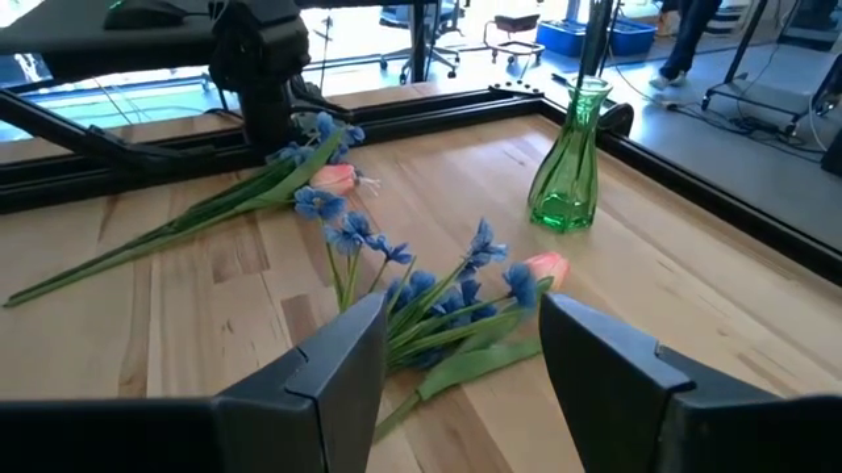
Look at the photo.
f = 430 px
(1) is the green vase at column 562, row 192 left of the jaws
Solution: No
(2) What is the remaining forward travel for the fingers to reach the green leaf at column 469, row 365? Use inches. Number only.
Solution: 4.9
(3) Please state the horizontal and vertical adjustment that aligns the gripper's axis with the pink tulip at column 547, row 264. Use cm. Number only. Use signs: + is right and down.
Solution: 7.5, 7.2
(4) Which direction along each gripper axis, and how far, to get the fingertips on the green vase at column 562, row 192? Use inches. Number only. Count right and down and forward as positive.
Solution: 4.3, 1.6, 11.0
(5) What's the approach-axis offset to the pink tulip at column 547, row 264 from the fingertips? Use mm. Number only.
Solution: 189
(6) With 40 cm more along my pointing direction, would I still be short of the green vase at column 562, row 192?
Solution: No
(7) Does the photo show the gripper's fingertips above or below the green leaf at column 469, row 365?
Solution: Above
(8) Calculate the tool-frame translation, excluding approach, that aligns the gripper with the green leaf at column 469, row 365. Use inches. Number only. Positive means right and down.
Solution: 0.5, 4.4
